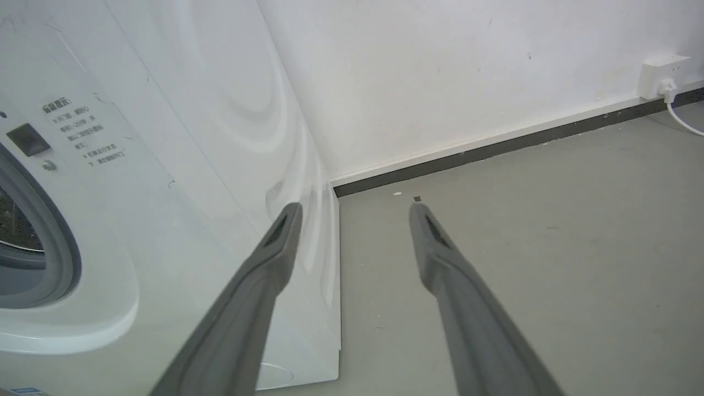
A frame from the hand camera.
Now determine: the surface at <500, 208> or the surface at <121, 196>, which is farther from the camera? The surface at <500, 208> is further away.
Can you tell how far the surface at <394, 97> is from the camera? About 67.4 cm.
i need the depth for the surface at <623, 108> That's 70.3 cm.
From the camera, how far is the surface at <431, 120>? Looks like 71.2 cm.
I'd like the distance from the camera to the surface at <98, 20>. 16.4 cm from the camera.
